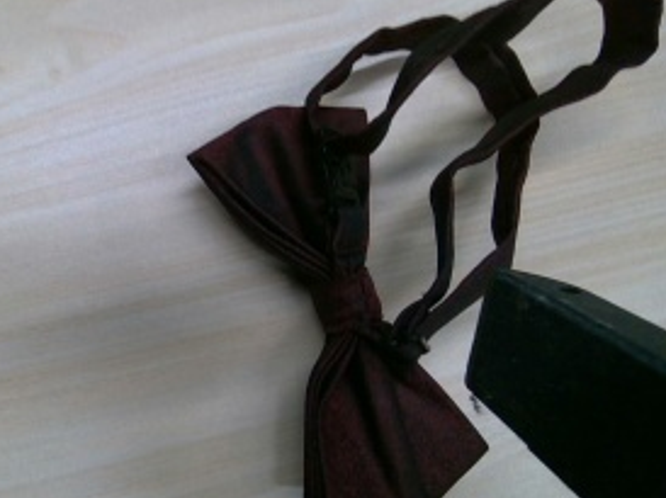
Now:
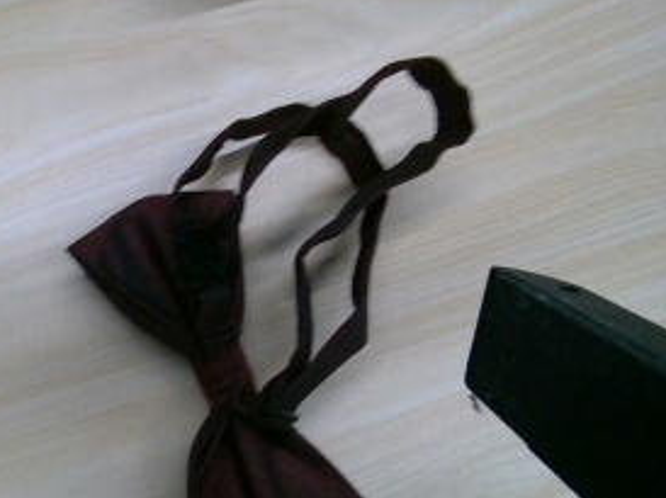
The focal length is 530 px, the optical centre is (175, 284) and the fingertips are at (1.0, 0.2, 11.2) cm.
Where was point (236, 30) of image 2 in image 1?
out of view
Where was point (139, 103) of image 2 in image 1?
[263, 9]
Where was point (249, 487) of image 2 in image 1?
[373, 417]
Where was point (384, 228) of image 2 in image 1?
[532, 158]
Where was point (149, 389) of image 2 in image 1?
[265, 312]
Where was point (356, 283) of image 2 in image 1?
[500, 214]
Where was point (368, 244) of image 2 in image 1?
[515, 173]
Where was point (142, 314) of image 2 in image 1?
[267, 231]
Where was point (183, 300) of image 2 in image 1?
[312, 218]
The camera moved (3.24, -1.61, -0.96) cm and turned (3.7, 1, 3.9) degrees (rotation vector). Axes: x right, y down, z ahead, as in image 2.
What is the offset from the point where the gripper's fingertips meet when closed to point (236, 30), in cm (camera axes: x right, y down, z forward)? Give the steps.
In image 1: out of view, so can't triangulate
Depth by eye ≈ 19.5 cm
Right of the camera = (x − centre x) × depth / focal length = (236 − 175) × 19.5 / 530 = 2.2 cm
Down from the camera = (y − centre y) × depth / focal length = (30 − 284) × 19.5 / 530 = -9.3 cm
Offset = (right, down, depth) − fingertips = (2.2, -9.3, 19.5) − (1.0, 0.2, 11.2) = (1.2, -9.5, 8.3) cm
Between the fingers? no
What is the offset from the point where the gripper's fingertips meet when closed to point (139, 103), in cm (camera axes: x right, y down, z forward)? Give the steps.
In image 1: (263, 9)
Lens distortion: small
Corrected for the turn = (263, 9) rotated by (-3.7, -1, -3.9) degrees = (234, 47)
Disparity in x = 234 − 139 = 95 px
Pixels from centre = 234 − 175 = 59 px
Depth = (focal length × move right − pixels from centre × move ahead) / disparity = (530 × 3.24 − 59 × (-0.96)) / 95 = (1717.2 − (-56.64)) / 95 = 1773.84 / 95 = 18.7 cm
Right of the camera = (x − centre x) × depth / focal length = (139 − 175) × 18.7 / 530 = -1.3 cm
Down from the camera = (y − centre y) × depth / focal length = (103 − 284) × 18.7 / 530 = -6.4 cm
Offset = (right, down, depth) − fingertips = (-1.3, -6.4, 18.7) − (1.0, 0.2, 11.2) = (-2.3, -6.6, 7.5) cm
Between the fingers? no
